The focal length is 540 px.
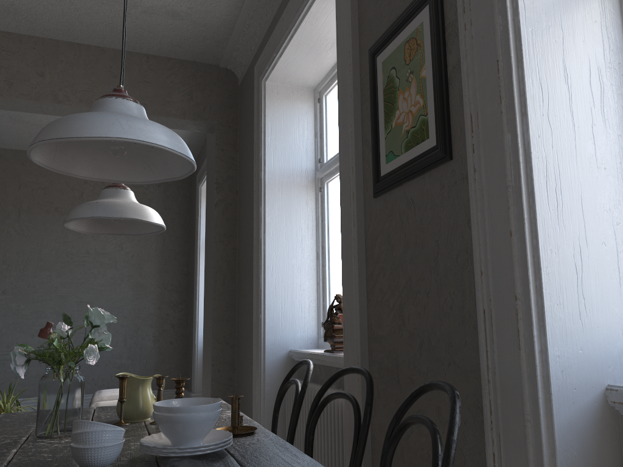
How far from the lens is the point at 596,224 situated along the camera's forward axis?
134 centimetres

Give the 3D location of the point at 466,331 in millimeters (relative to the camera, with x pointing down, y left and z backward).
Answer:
(274, -370, -1515)

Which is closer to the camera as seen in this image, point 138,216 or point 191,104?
point 138,216

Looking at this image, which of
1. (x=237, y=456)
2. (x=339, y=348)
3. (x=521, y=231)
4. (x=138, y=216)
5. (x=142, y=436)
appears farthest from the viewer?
(x=339, y=348)

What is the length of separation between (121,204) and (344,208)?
885 millimetres

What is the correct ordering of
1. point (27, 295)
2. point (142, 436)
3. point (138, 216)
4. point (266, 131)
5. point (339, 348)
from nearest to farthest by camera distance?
point (142, 436), point (138, 216), point (339, 348), point (266, 131), point (27, 295)

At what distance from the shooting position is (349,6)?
7.67 feet

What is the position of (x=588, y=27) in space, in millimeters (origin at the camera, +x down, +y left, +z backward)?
(-557, -684, -1453)

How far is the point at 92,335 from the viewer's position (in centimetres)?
186

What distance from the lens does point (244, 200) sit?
429 centimetres

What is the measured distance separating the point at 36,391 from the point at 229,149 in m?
4.10

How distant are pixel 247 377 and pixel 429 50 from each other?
114 inches

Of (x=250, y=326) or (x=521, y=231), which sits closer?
(x=521, y=231)

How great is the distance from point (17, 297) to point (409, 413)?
20.3 feet

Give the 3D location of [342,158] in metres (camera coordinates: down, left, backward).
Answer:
(-0.33, -0.04, -2.34)

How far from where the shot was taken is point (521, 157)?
1309mm

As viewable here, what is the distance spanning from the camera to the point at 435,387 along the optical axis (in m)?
1.34

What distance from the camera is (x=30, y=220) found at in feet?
21.8

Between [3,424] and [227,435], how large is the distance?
1037mm

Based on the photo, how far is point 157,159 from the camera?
57.6 inches

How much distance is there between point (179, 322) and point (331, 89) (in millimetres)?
4459

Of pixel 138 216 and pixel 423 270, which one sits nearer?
pixel 423 270

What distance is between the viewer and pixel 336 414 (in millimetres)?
2642
